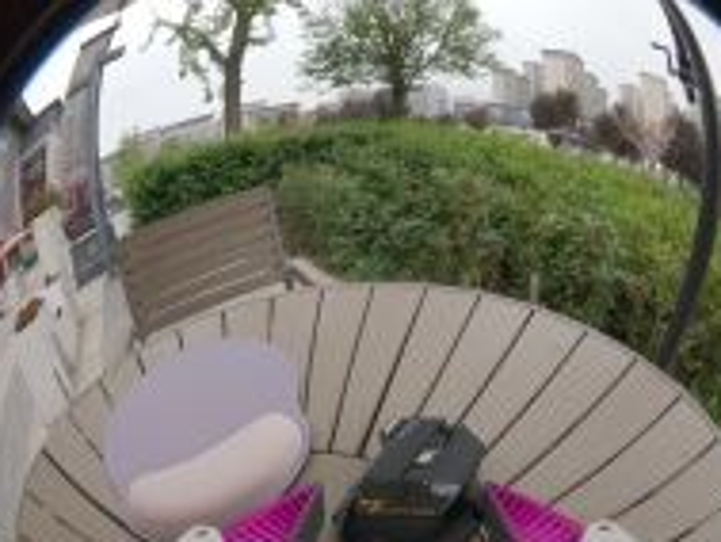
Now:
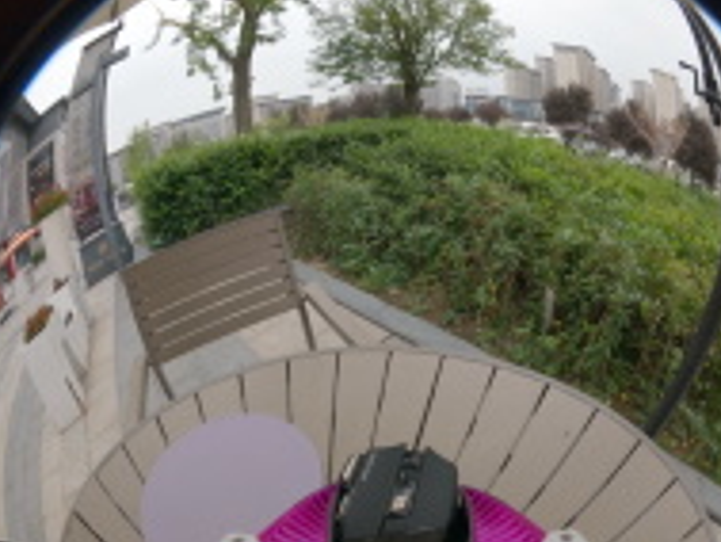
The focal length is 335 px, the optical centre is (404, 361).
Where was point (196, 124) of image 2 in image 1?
[185, 130]
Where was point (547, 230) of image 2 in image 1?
[531, 219]
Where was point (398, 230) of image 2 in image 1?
[384, 223]
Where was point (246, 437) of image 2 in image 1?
[223, 358]
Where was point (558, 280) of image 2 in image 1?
[543, 265]
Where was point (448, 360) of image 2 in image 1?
[430, 293]
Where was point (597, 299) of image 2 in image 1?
[582, 281]
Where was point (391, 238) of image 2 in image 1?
[377, 232]
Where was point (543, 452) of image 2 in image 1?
[534, 365]
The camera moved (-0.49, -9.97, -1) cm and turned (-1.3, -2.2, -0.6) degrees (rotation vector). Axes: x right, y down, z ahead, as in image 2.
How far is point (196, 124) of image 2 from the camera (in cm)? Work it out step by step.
In image 1: (185, 130)
Lens distortion: too large to triangulate
Depth ≈ 312.7 cm
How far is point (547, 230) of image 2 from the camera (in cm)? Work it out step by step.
In image 1: (531, 219)
Lens distortion: too large to triangulate
Depth ≈ 148.1 cm
